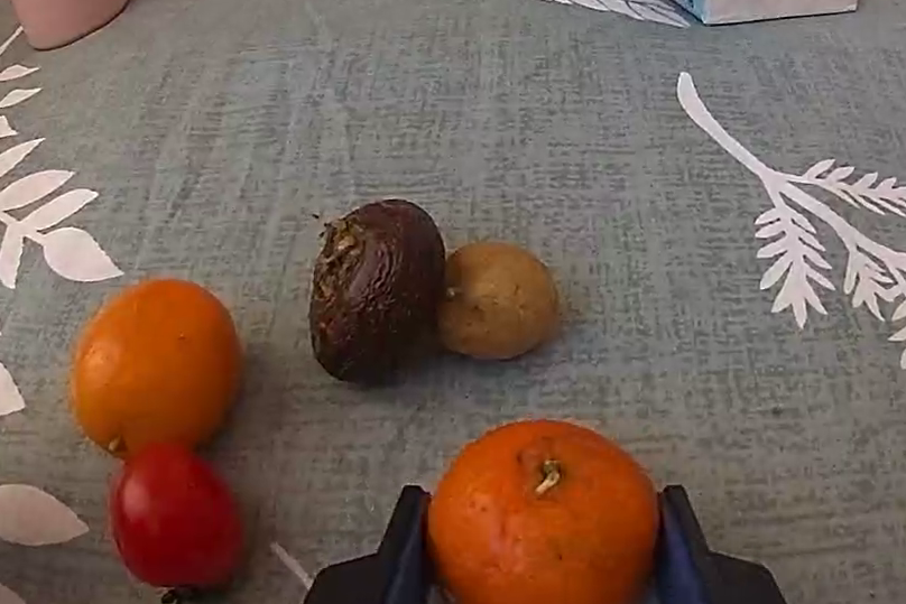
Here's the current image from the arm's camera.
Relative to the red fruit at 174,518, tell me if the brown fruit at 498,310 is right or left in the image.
Right
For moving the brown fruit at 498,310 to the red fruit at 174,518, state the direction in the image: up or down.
Down
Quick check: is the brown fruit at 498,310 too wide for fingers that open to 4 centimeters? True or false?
False
